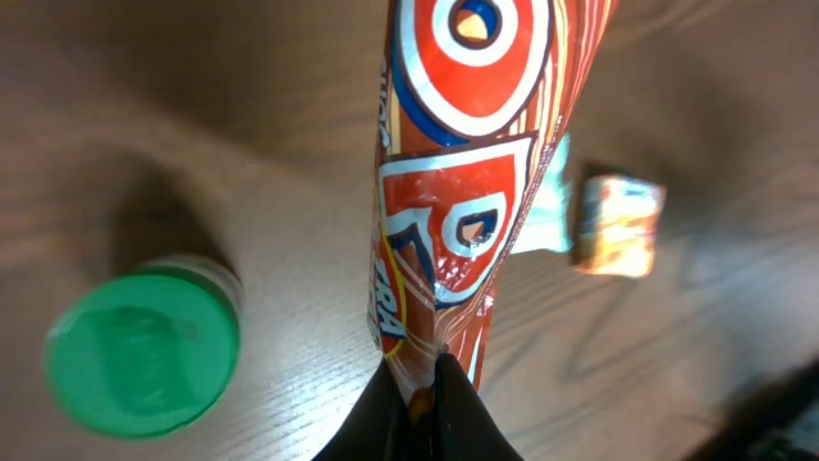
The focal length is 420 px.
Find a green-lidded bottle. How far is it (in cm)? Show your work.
Location: (143, 341)
Edges: (117, 278), (187, 424)
Size in the image = √((187 − 117)² + (424 − 278)²) = 162 px
Real size ≈ 6.6 cm
Depth = focal length × real size / size in the image = 420 × 6.6 / 162 = 17.1 cm
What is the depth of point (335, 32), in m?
0.261
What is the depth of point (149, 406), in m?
0.164
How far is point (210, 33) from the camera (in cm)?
23.7
